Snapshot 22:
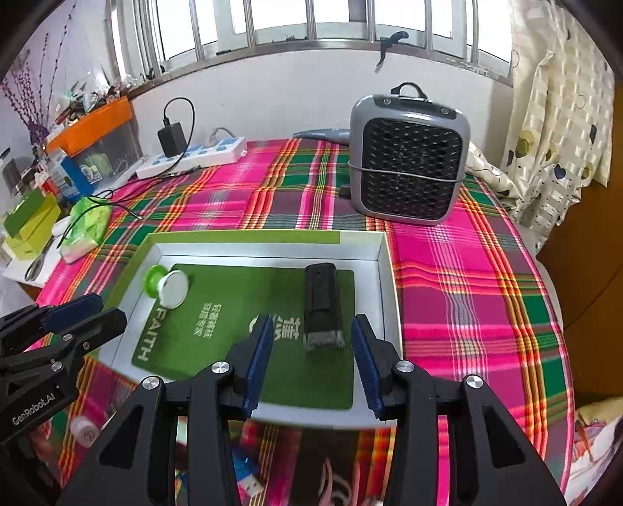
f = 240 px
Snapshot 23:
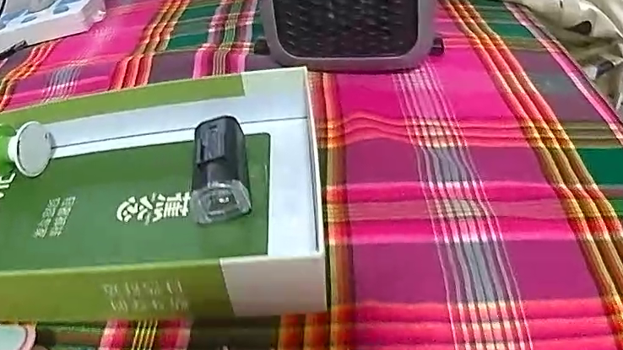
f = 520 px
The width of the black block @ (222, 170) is 2.6cm.
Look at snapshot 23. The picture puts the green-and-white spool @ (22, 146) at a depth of 28.9cm.
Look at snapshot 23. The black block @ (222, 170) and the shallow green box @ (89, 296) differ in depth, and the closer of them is the shallow green box.
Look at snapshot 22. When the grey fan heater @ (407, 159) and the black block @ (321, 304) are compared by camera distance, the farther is the grey fan heater.
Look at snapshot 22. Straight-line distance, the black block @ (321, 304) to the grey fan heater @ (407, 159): 14.6cm.
